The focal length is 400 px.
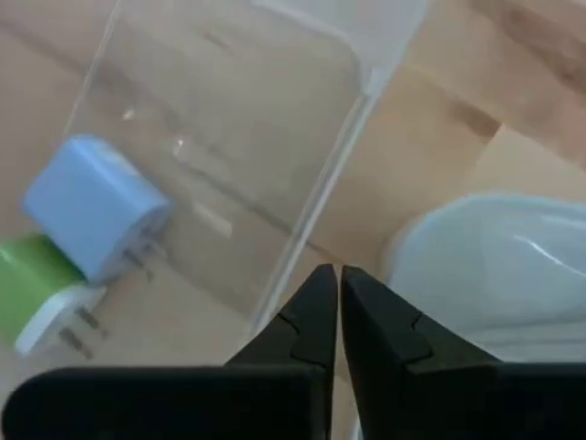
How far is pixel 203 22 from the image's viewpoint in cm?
18.0

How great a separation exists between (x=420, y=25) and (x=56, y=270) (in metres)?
0.184

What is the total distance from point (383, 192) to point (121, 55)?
0.136 meters

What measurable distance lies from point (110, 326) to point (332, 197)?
4.88 inches

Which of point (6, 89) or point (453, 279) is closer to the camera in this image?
point (453, 279)

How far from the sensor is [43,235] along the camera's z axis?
0.172m

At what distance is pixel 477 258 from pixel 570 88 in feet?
0.263

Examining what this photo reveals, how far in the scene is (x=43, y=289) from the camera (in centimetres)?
16.1

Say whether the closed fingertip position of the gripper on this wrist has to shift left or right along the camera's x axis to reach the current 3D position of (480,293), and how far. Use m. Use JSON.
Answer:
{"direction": "right", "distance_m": 0.066}

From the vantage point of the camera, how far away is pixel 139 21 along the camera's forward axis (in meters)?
0.184

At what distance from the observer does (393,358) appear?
61 millimetres

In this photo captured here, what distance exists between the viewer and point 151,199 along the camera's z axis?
0.546 ft

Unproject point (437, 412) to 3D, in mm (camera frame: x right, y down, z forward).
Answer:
(17, 23, 47)

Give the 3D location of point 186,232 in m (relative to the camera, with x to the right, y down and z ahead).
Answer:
(-0.049, 0.006, 0.186)

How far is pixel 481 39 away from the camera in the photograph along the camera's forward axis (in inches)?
6.43

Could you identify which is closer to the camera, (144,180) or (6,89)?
(144,180)

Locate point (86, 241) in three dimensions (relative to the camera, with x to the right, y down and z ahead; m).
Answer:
(-0.083, 0.009, 0.162)

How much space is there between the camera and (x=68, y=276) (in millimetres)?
169

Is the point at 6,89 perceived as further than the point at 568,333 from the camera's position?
Yes

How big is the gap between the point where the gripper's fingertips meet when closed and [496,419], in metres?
0.073

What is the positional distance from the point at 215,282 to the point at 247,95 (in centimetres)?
8.6

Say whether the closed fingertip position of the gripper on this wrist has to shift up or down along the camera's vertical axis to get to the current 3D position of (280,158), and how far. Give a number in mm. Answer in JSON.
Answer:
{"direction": "up", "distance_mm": 46}

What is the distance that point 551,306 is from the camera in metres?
0.165

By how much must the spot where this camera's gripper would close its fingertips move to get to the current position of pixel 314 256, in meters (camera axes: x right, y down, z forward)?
(-0.005, -0.003, 0.070)

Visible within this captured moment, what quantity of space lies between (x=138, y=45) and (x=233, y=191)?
80 mm
